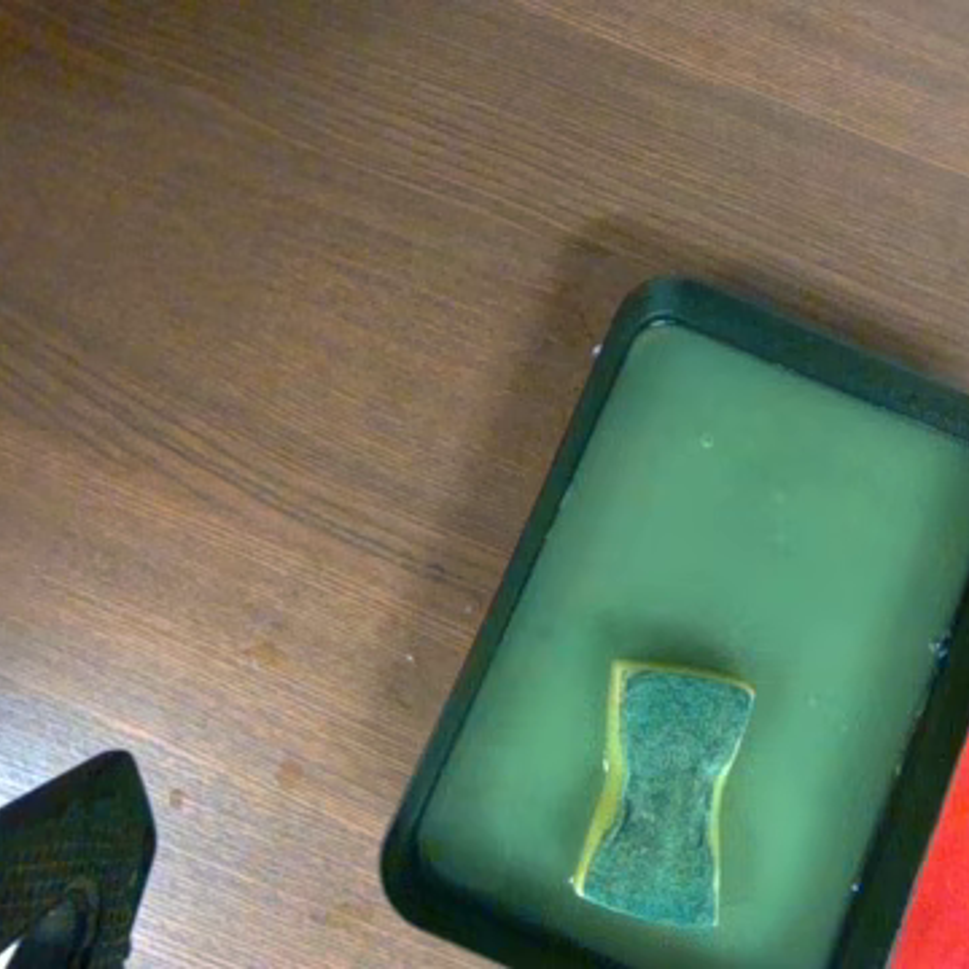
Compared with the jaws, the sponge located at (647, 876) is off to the right.
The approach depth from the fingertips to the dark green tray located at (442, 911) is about 0.161 meters.
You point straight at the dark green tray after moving 0.055 meters left and 0.226 meters down.
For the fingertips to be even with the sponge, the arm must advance 0.160 meters.
